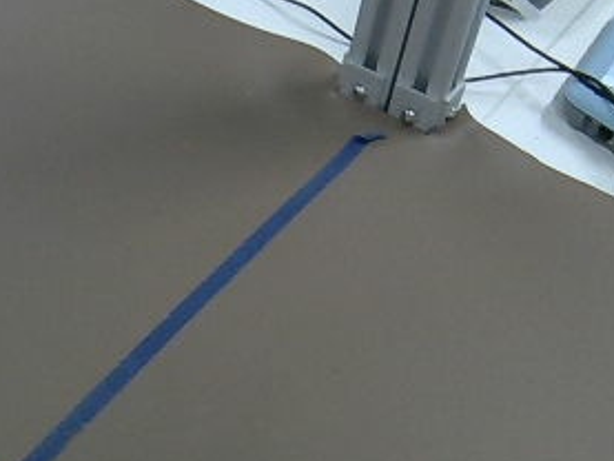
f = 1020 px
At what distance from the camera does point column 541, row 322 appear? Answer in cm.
~51.5 cm.
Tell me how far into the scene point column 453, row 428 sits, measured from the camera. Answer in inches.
~17.9 in.
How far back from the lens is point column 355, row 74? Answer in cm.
~61.3 cm.
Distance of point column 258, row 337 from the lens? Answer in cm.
~47.6 cm.
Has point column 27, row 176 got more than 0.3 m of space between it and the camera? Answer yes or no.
Yes.
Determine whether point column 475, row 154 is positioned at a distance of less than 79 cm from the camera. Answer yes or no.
Yes.
